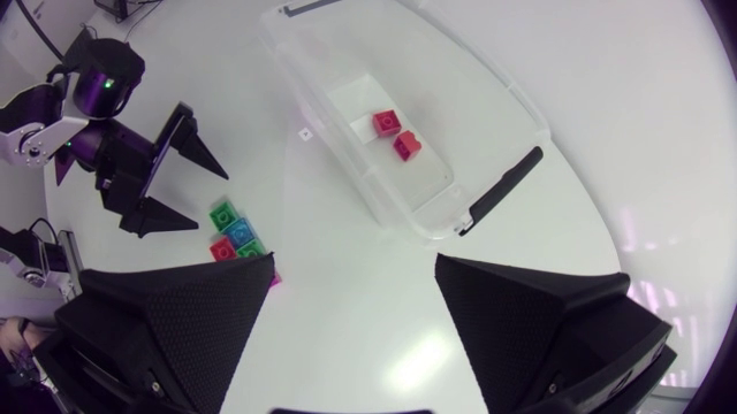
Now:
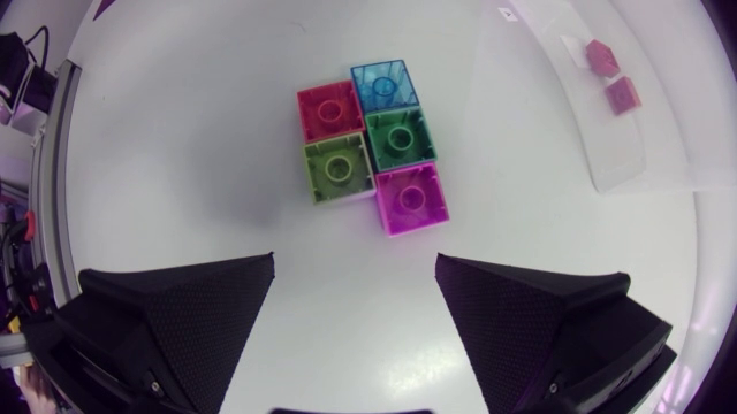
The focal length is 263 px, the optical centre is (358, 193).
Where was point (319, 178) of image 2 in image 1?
hidden
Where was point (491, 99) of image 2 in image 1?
[295, 209]
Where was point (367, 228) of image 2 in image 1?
hidden
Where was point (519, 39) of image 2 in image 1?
[313, 152]
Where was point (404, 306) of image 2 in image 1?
[284, 319]
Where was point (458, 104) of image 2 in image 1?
[279, 221]
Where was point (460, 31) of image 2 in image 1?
[274, 171]
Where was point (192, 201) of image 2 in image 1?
hidden
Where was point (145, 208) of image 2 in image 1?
hidden
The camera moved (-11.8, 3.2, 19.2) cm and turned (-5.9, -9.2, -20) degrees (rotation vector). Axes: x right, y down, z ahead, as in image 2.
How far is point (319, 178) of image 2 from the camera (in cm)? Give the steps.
Same point in image 1: hidden, so can't triangulate
Depth: about 13.5 cm
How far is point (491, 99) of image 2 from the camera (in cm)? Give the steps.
Same point in image 1: (295, 209)
Lens distortion: too large to triangulate
Depth: about 15.8 cm
